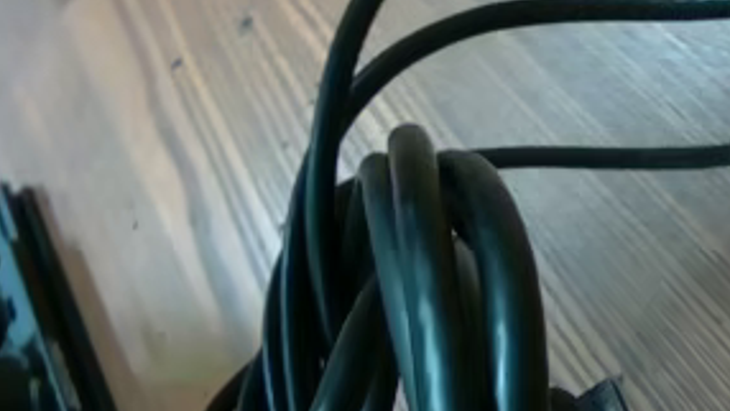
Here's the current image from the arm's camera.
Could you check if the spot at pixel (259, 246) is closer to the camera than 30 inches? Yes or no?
Yes.

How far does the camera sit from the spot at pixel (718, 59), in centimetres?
22.6 centimetres.

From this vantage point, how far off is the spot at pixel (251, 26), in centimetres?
39.2 centimetres.

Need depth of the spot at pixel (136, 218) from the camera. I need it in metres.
0.440 metres.

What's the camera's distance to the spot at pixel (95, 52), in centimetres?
49.5 centimetres.

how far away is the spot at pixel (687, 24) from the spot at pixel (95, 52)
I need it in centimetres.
35.9 centimetres.

